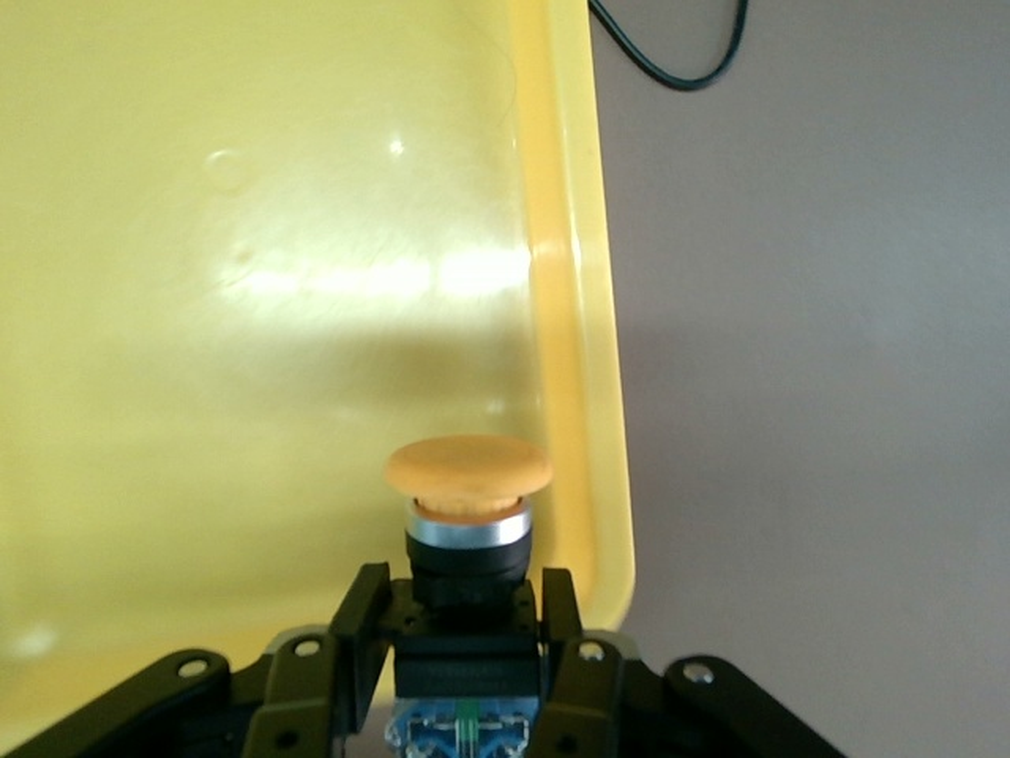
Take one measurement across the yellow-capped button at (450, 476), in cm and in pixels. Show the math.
Real span ≈ 4.0 cm
Endpoints: (385, 476), (551, 476)
Span in the image = 551 - 385 = 166 px
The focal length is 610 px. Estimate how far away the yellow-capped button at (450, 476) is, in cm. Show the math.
Distance = focal length · real span / span in the image = 610 · 4.0 / 166 = 14.7 cm
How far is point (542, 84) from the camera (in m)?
0.224
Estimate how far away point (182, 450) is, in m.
0.231
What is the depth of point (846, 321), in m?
0.266
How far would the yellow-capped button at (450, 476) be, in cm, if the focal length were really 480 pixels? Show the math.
Distance = focal length · real span / span in the image = 480 · 4.0 / 166 = 11.6 cm
